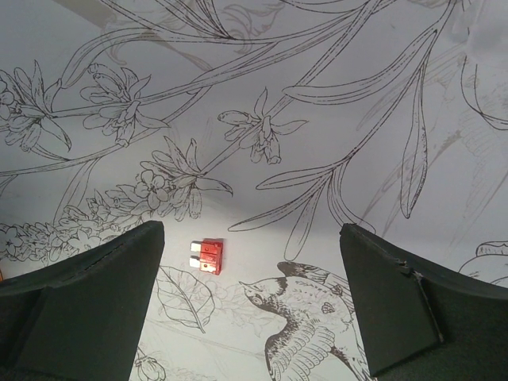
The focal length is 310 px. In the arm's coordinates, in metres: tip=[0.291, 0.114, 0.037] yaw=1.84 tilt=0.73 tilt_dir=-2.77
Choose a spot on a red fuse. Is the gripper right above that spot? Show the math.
Red fuse: pixel (209, 262)
Where the gripper would land: (251, 216)
Error right in the picture: about -0.025 m
Error up in the picture: about -0.026 m
Picture right, in the arm's axes = (cos(yaw), sin(yaw)) = (cos(1.84), sin(1.84)) = (-0.266, 0.964)
Picture up, in the arm's axes = (-sin(yaw), cos(yaw)) = (-0.964, -0.266)
Move = error right * picture right + error up * picture up = -0.025 * (-0.266, 0.964) + (-0.026) * (-0.964, -0.266) = (0.032, -0.017) m
Target = tip + move = (0.291, 0.114) + (0.032, -0.017) = (0.323, 0.097) m
Distance to move = sqrt(0.032^2 + (-0.017)^2) = 0.036 m
Lined up (within 0.02 m)? 0.036 >= 0.02, so no
